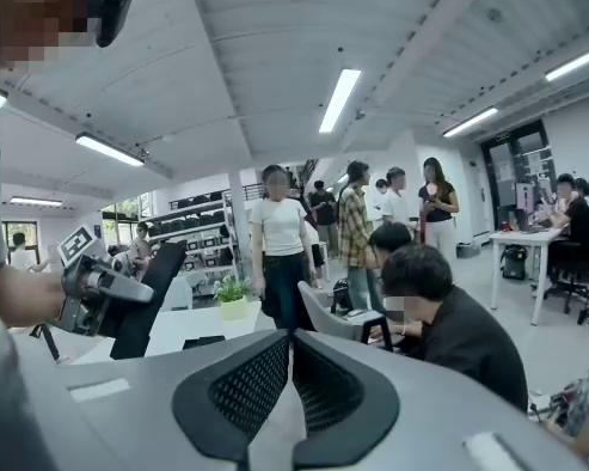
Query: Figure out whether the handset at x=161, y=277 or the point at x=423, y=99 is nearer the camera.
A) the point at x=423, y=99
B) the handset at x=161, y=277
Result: B) the handset at x=161, y=277
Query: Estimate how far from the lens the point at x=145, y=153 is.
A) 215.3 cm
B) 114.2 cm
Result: A) 215.3 cm
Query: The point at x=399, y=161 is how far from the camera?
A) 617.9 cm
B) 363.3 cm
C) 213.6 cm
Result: B) 363.3 cm
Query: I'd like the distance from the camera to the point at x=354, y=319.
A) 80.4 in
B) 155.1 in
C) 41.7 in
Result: C) 41.7 in
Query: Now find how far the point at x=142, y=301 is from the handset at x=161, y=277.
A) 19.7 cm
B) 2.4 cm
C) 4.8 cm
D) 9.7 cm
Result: C) 4.8 cm
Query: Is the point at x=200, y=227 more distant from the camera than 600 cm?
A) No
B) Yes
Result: A) No
